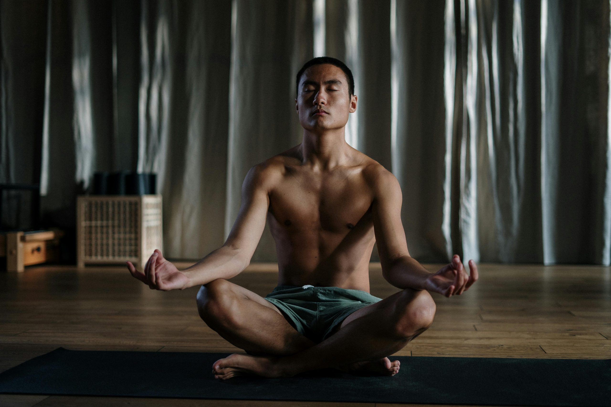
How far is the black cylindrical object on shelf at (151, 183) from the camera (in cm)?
380.5
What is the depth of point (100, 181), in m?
3.736
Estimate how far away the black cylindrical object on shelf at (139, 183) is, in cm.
366.0
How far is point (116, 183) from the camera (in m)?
3.678
